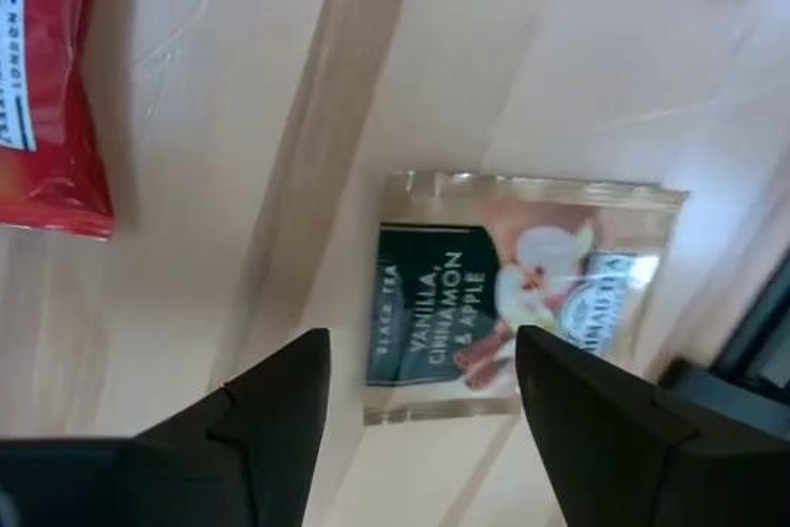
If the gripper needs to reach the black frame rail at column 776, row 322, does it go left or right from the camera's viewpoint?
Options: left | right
right
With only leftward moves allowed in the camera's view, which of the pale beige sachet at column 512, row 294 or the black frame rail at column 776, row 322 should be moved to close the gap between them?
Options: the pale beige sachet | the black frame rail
the black frame rail
